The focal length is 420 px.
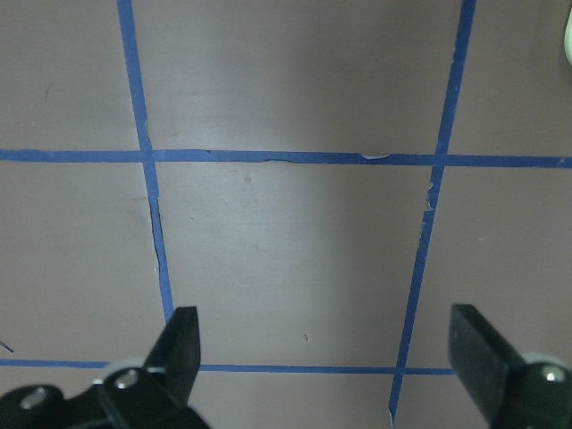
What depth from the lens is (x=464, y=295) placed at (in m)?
0.401

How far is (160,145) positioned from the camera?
33.6 centimetres

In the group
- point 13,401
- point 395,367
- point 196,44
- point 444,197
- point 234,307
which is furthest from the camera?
point 395,367

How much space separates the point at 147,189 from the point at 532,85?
12.42 inches

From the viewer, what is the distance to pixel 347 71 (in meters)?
0.311

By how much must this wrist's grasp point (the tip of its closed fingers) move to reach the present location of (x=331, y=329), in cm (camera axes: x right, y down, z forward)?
(2.6, 7.8, 26.0)

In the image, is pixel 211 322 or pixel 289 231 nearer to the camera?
pixel 289 231

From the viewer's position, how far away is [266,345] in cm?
42.9

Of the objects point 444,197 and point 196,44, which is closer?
point 196,44

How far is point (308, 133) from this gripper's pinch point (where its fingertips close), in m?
0.200

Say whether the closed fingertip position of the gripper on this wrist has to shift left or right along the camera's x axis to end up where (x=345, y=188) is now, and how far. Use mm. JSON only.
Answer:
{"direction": "right", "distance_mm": 32}

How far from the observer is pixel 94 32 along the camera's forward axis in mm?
299

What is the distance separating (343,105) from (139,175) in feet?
0.578

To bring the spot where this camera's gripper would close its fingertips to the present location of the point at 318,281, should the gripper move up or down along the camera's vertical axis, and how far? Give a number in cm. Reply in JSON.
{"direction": "down", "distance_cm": 2.6}

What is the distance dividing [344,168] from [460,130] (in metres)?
0.096

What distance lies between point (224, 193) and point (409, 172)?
0.155 m

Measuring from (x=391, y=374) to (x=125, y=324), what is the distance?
0.282m

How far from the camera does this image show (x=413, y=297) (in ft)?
1.319

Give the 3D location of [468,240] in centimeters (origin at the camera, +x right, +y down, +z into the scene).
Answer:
(15.7, 2.5, 37.5)

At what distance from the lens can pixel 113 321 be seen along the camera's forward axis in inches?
16.41

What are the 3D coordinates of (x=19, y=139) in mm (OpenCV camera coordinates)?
(-220, -59, 335)

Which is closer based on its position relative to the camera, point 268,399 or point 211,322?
point 211,322

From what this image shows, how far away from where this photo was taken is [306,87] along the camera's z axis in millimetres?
316

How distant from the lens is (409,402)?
467 mm

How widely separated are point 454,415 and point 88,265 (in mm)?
426

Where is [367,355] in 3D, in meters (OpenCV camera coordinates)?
(0.078, 0.148, 0.435)

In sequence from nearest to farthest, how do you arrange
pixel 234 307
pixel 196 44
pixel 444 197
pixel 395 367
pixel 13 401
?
pixel 13 401
pixel 196 44
pixel 444 197
pixel 234 307
pixel 395 367
